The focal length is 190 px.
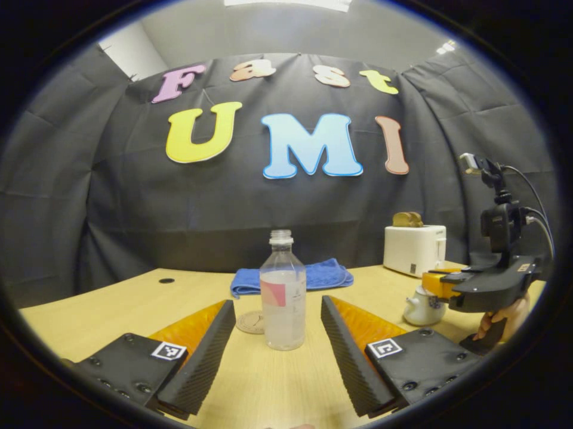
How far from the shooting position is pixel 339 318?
0.356 ft

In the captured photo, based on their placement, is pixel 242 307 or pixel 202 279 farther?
pixel 202 279

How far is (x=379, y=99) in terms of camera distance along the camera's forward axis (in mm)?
735

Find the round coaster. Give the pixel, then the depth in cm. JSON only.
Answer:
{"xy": [252, 323], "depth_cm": 31.5}

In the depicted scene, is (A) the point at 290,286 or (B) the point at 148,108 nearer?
(A) the point at 290,286

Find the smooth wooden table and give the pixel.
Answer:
(99, 315)

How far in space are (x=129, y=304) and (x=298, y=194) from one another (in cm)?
67.1

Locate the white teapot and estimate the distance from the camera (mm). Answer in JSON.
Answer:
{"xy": [422, 304], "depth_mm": 223}

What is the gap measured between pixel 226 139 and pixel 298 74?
566 mm

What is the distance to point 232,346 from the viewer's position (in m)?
0.237

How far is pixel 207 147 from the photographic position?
674 mm

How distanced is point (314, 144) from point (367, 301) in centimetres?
61.7

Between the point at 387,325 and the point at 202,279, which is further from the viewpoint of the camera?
the point at 202,279

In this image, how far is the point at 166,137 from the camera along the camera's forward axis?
2.210 feet

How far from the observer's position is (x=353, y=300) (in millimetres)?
401

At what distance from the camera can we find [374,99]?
0.731 metres

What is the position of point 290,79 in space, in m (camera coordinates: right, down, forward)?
(0.038, -0.756, 0.718)

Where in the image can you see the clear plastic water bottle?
(282, 291)

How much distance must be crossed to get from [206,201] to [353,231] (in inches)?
22.13

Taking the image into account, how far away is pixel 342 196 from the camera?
2.225ft

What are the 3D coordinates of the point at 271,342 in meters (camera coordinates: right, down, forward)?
(-0.018, 0.226, 0.233)
